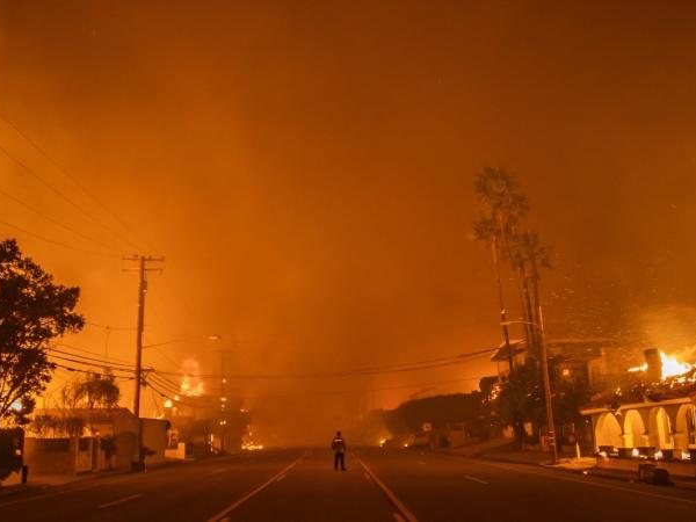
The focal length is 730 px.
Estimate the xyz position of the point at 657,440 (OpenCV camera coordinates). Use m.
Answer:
(15.44, 8.95, 36.86)

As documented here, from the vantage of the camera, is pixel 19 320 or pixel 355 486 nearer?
pixel 355 486

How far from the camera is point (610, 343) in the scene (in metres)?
60.9

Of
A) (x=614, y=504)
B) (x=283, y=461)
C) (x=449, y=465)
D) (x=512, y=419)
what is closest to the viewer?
(x=614, y=504)

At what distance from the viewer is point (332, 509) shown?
16.0m

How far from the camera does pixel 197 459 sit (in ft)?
189

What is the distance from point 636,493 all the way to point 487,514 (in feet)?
25.9

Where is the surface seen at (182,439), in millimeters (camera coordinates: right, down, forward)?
(-17803, 19171, 78934)

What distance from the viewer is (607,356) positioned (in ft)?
168

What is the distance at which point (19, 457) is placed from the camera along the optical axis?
3083 centimetres

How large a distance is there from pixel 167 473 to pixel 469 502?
22543 mm

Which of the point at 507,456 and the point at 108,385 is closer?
the point at 507,456

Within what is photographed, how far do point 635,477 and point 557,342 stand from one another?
4080 cm

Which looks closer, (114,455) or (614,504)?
(614,504)

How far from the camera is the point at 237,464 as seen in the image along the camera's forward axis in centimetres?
4228

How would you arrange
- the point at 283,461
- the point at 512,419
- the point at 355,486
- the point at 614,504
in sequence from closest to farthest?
1. the point at 614,504
2. the point at 355,486
3. the point at 283,461
4. the point at 512,419

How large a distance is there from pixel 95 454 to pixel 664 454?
29531 millimetres

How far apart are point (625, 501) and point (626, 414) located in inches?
920

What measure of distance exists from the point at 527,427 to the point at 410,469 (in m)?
34.6

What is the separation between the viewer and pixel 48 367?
3131 cm

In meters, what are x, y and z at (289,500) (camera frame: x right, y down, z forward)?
(-1.46, 5.97, 18.31)

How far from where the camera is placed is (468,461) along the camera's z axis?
4252 cm

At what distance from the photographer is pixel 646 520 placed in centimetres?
1406
